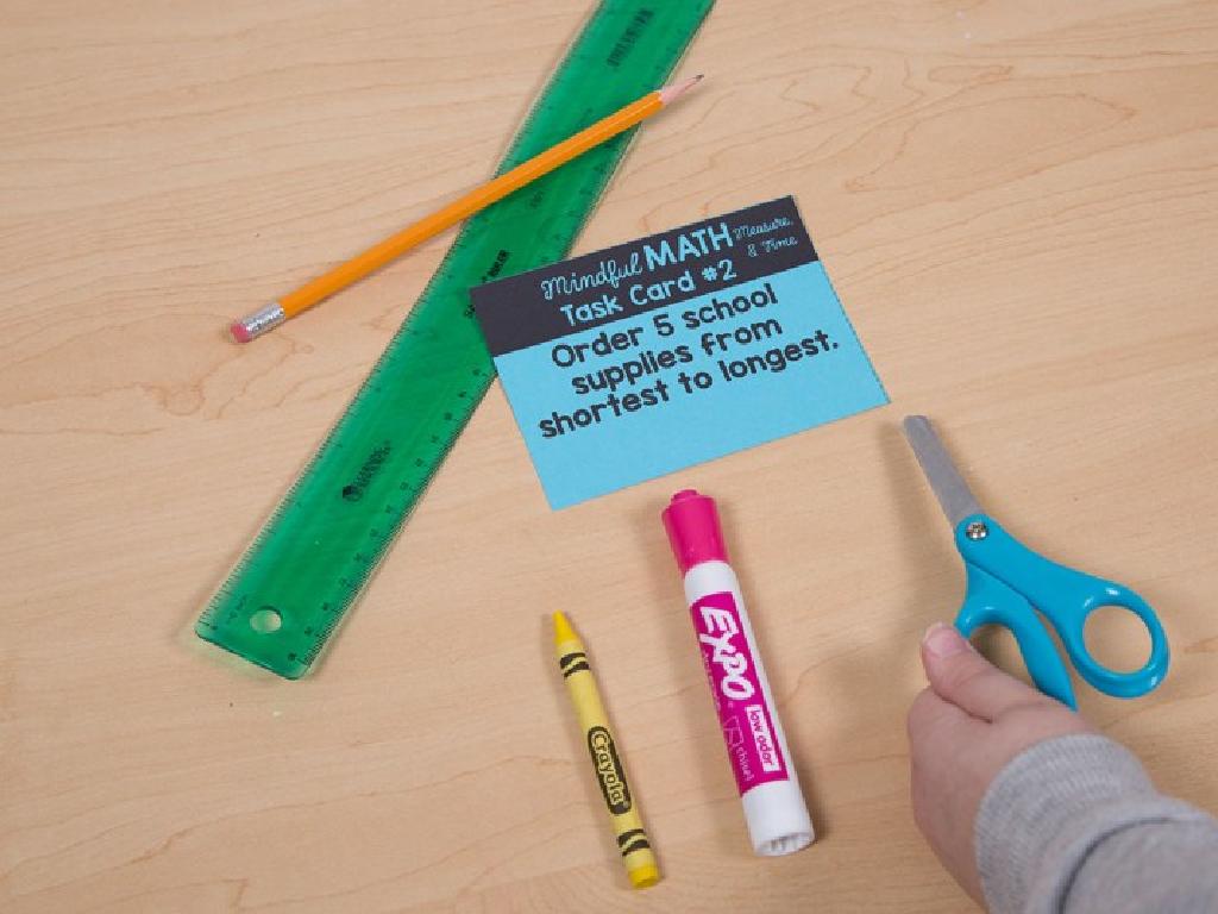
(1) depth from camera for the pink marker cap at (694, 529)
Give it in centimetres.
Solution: Roughly 60.1 centimetres.
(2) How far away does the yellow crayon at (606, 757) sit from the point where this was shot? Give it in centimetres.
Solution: That's 58.0 centimetres.
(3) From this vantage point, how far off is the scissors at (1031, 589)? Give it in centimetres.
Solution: 59.1 centimetres, roughly.
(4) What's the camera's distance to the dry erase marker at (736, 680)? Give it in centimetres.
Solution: It's roughly 58.2 centimetres from the lens.
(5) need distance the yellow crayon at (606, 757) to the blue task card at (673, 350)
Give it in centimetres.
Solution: Best guess: 14.9 centimetres.
